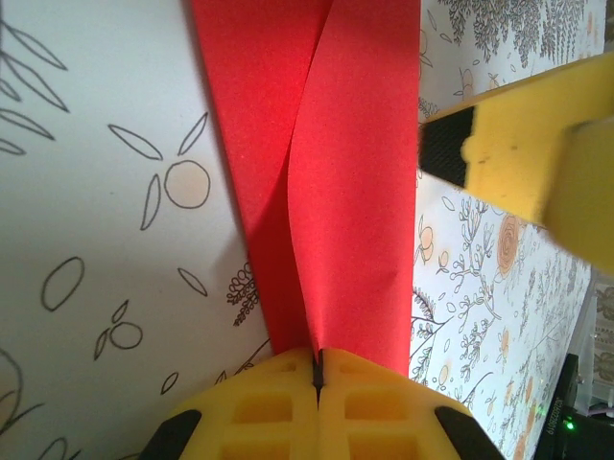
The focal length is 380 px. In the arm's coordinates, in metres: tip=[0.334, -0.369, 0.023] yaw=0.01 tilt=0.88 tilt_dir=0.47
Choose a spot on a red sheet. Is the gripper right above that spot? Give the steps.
Red sheet: at (343, 196)
Spot straight below the gripper: (303, 361)
Offset right in the picture ≈ 0.010 m
Offset up in the picture ≈ 0.042 m
Picture right, in the arm's axes = (cos(yaw), sin(yaw)) = (cos(0.01), sin(0.01)) = (1.000, 0.010)
Picture up, in the arm's axes = (-sin(yaw), cos(yaw)) = (-0.010, 1.000)
Move = offset right × picture right + offset up × picture up = 0.010 × (1.000, 0.010) + 0.042 × (-0.010, 1.000) = (0.010, 0.042) m
Goal = tip + move = (0.334, -0.369) + (0.010, 0.042) = (0.344, -0.327) m
Length of the move = √(0.010² + 0.042²) = 0.043 m
Lined up (within 0.02 m)? 0.043 ≥ 0.02, so no
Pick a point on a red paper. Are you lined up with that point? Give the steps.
Red paper: at (355, 139)
Spot straight below the gripper: (303, 361)
Offset right in the picture ≈ 0.014 m
Offset up in the picture ≈ 0.057 m
Picture right, in the arm's axes = (cos(yaw), sin(yaw)) = (cos(0.01), sin(0.01)) = (1.000, 0.010)
Picture up, in the arm's axes = (-sin(yaw), cos(yaw)) = (-0.010, 1.000)
Move = offset right × picture right + offset up × picture up = 0.014 × (1.000, 0.010) + 0.057 × (-0.010, 1.000) = (0.013, 0.057) m
Goal = tip + move = (0.334, -0.369) + (0.013, 0.057) = (0.347, -0.312) m
Length of the move = √(0.013² + 0.057²) = 0.058 m
Lined up (within 0.02 m)? 0.058 ≥ 0.02, so no
